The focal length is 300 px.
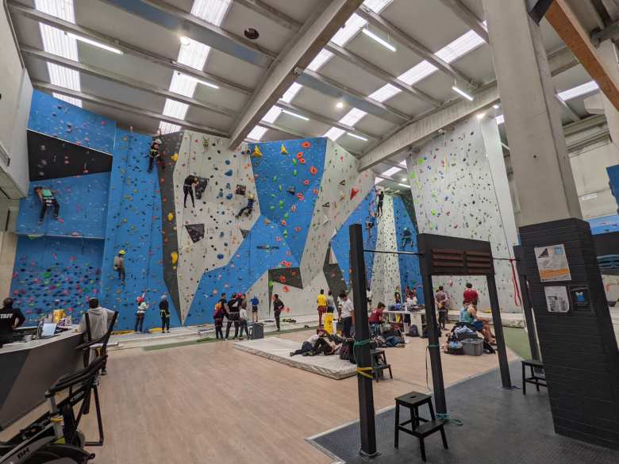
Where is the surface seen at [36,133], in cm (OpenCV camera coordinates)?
(-802, -289, 877)

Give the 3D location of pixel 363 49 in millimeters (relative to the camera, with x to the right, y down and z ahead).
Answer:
(1642, -5512, 9000)

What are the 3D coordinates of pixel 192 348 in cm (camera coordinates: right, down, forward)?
(-302, 301, 770)

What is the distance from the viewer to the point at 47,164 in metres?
9.08

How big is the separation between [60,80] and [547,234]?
42.3 feet

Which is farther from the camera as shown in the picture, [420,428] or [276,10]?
[276,10]

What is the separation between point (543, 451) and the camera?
101 inches

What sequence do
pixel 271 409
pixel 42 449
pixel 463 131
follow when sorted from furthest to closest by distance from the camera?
pixel 463 131 > pixel 271 409 > pixel 42 449

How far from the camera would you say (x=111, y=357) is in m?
6.94

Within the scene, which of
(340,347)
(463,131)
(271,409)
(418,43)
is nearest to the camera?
(271,409)

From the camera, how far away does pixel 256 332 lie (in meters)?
8.66

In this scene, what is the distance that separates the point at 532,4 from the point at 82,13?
373 inches

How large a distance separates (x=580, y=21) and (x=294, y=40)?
641 centimetres

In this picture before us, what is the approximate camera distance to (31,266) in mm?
8828

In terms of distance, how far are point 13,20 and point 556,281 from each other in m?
12.0

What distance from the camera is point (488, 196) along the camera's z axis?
37.0 feet

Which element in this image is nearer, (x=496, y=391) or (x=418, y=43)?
(x=496, y=391)

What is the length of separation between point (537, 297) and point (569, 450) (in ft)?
4.40

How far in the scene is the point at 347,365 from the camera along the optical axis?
5.41 m

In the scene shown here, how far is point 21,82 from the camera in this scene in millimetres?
7844

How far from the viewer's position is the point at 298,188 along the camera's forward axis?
13.4m

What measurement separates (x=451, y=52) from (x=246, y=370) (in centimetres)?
1062

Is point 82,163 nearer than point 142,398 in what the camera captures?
No
